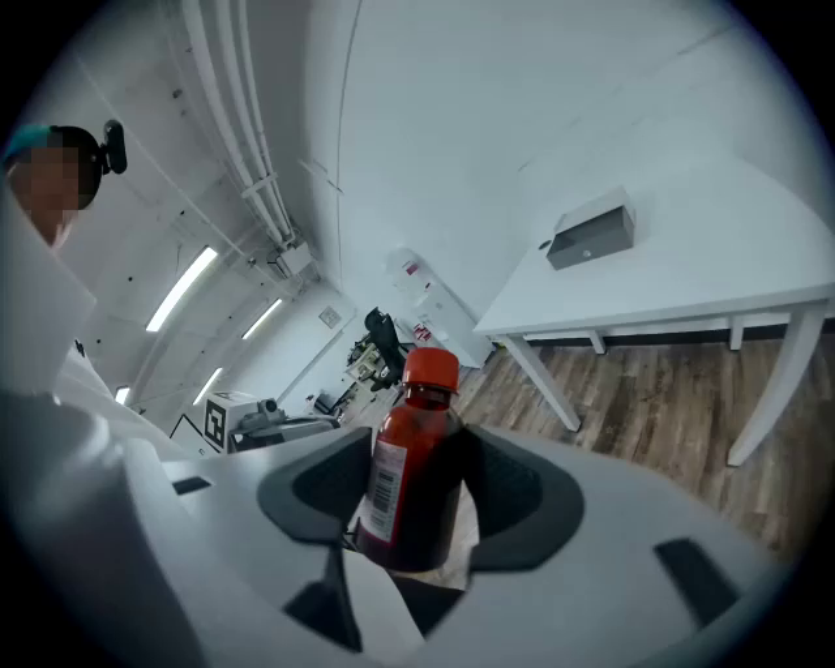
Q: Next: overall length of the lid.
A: 2.6 cm
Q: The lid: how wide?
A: 1.8 cm
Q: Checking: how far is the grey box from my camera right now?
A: 38.4 cm
